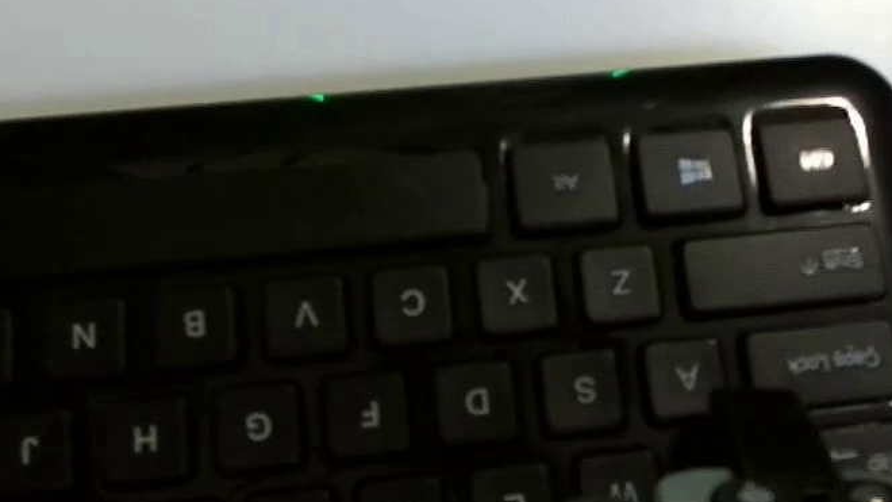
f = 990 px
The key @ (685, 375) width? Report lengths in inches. 0.5 inches
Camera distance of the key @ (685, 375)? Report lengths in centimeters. 17.7 centimeters
